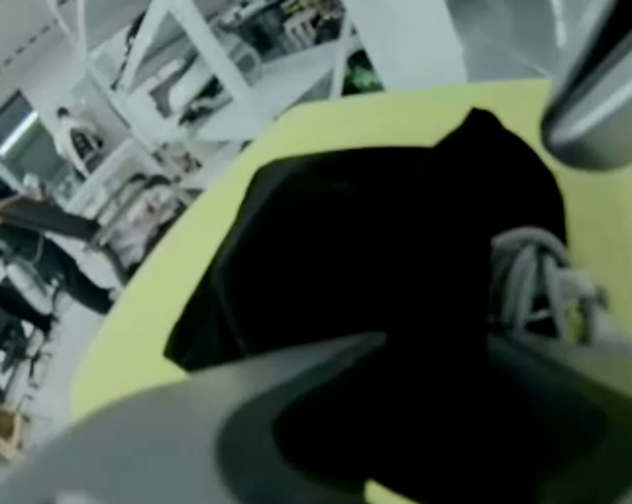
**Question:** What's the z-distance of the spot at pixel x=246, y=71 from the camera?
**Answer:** around 48.9 inches

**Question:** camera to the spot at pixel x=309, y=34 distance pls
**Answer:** around 132.4 inches

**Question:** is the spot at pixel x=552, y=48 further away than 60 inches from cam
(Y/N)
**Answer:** N

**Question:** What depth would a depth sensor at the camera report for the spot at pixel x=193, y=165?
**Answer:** around 120.5 inches

